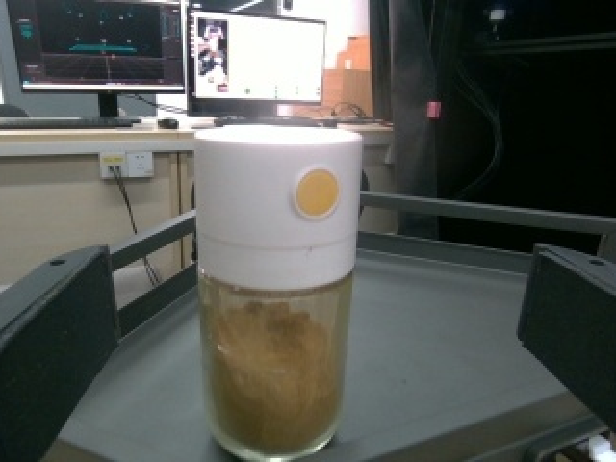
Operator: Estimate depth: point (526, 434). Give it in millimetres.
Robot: Around 192 mm
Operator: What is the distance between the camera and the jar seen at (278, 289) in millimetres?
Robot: Around 147 mm
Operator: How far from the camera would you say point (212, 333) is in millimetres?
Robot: Around 164 mm
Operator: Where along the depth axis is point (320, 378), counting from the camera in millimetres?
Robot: Around 167 mm
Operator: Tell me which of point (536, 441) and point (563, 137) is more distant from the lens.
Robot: Point (563, 137)
